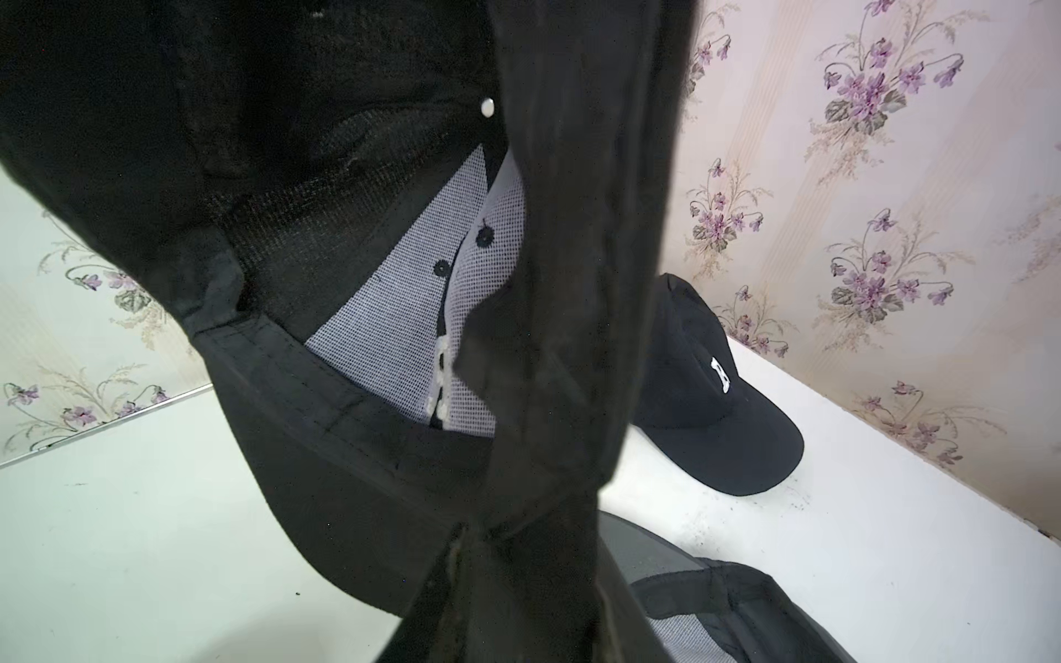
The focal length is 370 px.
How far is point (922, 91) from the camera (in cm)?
38.5
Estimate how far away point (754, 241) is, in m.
0.560
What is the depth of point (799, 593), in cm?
31.0
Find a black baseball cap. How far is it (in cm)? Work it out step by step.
Position in the image: (727, 436)
Edges: (644, 433), (735, 367)
Apparent size = √((735 − 644)² + (433 − 367)²) = 112 px
Physical size ≈ 13.2 cm
Distance from the camera = focal length × physical size / apparent size = 370 × 13.2 / 112 = 43.6 cm
